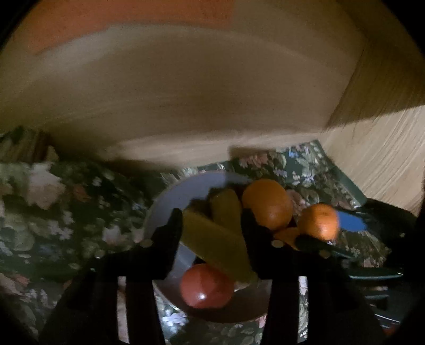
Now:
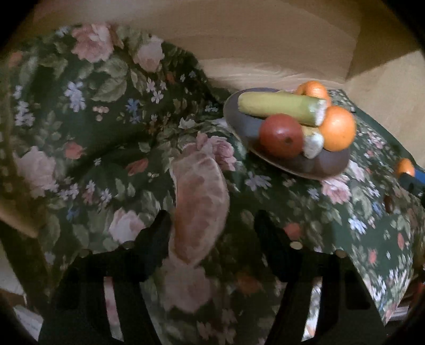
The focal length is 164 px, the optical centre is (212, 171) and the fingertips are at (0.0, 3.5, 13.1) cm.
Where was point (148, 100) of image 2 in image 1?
[57, 240]
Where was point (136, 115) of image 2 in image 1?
[53, 254]
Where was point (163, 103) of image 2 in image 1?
[75, 234]
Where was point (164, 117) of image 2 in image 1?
[82, 242]
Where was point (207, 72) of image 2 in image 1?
[133, 155]
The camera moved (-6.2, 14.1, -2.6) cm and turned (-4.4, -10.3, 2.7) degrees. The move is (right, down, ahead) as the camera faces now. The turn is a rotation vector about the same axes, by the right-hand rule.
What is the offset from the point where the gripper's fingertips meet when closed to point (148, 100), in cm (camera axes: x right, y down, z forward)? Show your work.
Same point in image 1: (57, 240)
Lens distortion: too large to triangulate
Estimated depth ≈ 14.9 cm
Right of the camera ≈ -6.7 cm
Down from the camera ≈ -7.4 cm
From the fingertips = (right, down, depth) − fingertips = (-6.7, -7.4, 14.9) − (0.0, 3.5, 13.1) = (-6.7, -10.9, 1.8) cm
Between the fingers? no
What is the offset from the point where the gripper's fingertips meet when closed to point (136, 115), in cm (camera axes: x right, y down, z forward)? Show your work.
Same point in image 1: (53, 254)
Lens distortion: too large to triangulate
Estimated depth ≈ 14.5 cm
Right of the camera ≈ -7.7 cm
Down from the camera ≈ -5.7 cm
From the fingertips = (right, down, depth) − fingertips = (-7.7, -5.7, 14.5) − (0.0, 3.5, 13.1) = (-7.7, -9.2, 1.4) cm
Between the fingers? no
